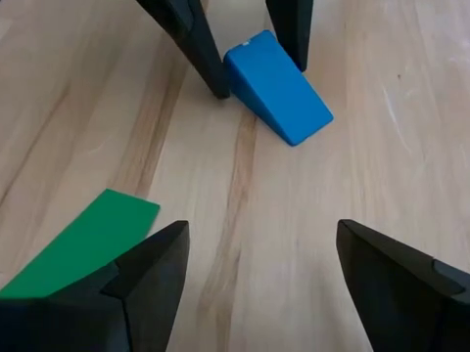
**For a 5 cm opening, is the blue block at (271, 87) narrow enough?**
Yes

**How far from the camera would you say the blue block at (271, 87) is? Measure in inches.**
Approximately 6.1 in

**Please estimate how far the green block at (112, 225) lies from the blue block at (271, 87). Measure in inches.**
Approximately 3.9 in

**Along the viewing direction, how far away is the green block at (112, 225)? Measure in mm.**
Approximately 137 mm

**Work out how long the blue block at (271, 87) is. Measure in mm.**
Approximately 56 mm

